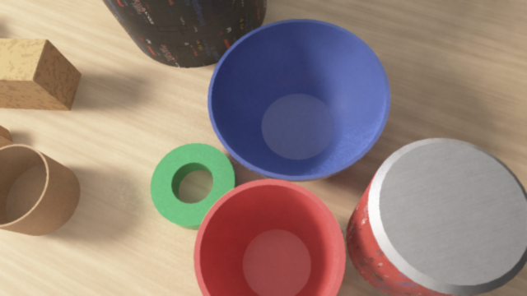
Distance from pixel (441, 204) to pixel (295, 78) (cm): 17.5 centimetres
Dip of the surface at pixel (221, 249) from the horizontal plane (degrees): 80°
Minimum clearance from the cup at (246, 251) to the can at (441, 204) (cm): 1.1 centimetres
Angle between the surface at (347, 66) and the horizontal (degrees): 63°
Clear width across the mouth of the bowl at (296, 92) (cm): 11.9 centimetres
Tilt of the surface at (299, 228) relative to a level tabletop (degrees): 71°
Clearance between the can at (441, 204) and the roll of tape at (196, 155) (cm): 8.5 centimetres
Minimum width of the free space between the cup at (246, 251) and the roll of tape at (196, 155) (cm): 1.7 centimetres
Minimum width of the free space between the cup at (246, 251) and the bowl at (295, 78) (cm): 0.7 centimetres
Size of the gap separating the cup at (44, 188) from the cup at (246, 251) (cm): 12.6 centimetres
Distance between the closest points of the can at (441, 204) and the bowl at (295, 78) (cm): 1.7 centimetres
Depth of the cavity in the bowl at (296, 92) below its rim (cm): 5.4 centimetres
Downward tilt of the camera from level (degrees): 68°
